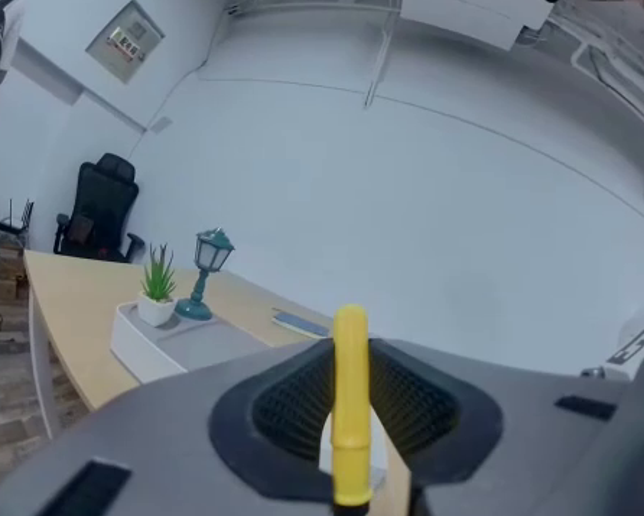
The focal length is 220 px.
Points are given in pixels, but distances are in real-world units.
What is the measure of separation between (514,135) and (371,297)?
1402 millimetres

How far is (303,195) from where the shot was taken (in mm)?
1236

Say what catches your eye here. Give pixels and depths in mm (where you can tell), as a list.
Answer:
- screwdriver [350,408]: 103 mm
- wall panel [124,38]

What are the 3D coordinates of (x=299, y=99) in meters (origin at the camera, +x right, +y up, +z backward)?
(-0.184, 1.113, -1.298)

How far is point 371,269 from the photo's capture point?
3.677 ft

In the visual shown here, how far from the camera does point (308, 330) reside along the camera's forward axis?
32.20 inches

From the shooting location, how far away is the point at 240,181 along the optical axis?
1.345m

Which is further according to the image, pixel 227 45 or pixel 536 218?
pixel 227 45

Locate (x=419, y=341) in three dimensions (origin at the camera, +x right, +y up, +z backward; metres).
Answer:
(0.490, -0.444, -1.032)

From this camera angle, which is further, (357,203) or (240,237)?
(240,237)

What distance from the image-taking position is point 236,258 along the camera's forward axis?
131.2 cm

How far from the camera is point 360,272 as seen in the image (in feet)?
3.722

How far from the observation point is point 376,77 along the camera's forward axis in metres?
1.152

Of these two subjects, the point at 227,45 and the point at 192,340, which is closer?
the point at 192,340

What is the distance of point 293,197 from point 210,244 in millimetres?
913

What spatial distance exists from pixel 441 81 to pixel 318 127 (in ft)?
3.125

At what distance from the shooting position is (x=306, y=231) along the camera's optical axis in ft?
3.995

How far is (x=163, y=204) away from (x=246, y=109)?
3.192 feet
